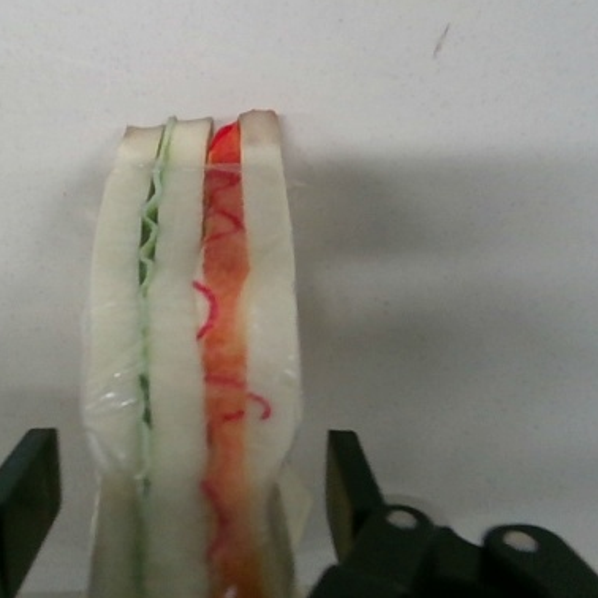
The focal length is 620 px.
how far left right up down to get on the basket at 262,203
Can't see any basket
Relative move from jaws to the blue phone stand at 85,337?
Not found
